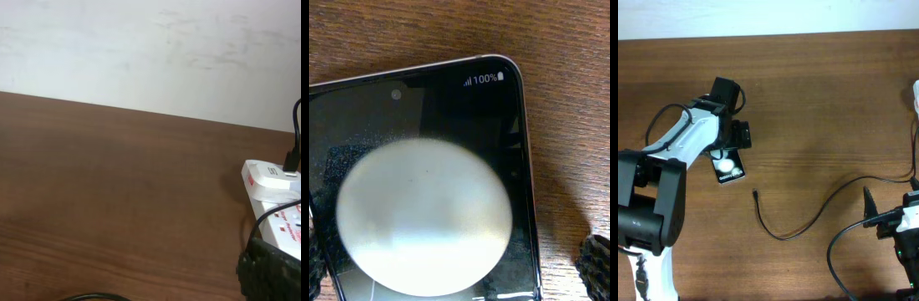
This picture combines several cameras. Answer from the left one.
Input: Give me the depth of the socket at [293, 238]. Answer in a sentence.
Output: The socket at [293, 238] sits about 11.5 in away.
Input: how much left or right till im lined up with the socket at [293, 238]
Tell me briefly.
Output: Should be 7.6 in right.
